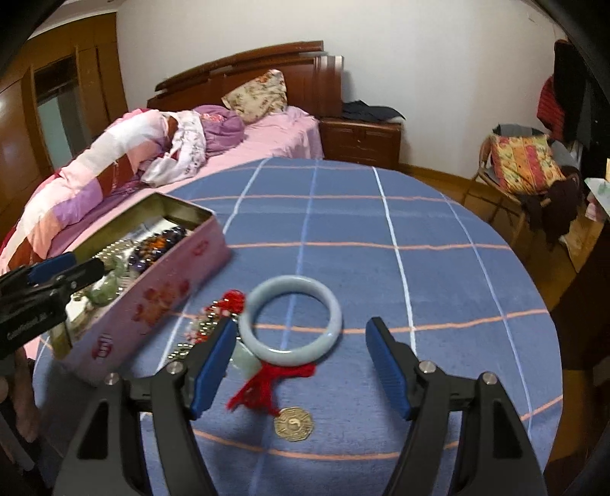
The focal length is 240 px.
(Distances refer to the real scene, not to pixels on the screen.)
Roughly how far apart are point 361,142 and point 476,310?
1451 mm

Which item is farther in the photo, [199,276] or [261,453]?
[199,276]

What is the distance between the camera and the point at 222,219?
273 millimetres

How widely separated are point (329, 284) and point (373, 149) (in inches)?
56.30

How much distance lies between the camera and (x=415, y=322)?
15.7cm

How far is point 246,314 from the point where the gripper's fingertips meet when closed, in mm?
50

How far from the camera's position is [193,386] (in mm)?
65

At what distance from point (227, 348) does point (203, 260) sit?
0.408 ft

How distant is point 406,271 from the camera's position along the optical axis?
19.2 centimetres

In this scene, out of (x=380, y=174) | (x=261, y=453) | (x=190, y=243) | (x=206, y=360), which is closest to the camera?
(x=206, y=360)

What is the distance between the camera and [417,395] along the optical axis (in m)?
0.06

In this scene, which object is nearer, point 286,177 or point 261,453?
point 261,453

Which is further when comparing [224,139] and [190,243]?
[224,139]

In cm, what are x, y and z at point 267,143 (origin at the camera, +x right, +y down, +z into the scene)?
(-14.5, -56.4, 102.2)

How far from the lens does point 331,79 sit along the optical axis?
1211 millimetres

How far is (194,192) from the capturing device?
0.33 meters

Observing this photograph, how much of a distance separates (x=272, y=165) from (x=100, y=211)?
790 millimetres

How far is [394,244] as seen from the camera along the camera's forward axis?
0.712ft

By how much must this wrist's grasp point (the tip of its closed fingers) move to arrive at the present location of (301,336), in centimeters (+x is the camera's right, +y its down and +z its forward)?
(0.2, 1.8, 3.2)

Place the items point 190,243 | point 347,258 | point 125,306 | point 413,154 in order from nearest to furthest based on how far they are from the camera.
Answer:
point 125,306
point 190,243
point 347,258
point 413,154

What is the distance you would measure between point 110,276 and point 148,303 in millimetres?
87

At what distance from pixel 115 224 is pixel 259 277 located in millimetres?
207

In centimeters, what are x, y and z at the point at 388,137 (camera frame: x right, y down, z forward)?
(56.8, -76.6, 123.5)

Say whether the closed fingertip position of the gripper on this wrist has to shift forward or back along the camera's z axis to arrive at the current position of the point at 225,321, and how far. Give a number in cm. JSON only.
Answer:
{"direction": "back", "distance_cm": 2.5}

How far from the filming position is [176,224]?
273mm

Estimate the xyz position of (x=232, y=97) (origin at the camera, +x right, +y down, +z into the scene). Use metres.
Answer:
(-0.474, -1.189, 1.353)

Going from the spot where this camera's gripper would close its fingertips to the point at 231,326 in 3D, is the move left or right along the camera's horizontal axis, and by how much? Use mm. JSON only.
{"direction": "left", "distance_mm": 32}
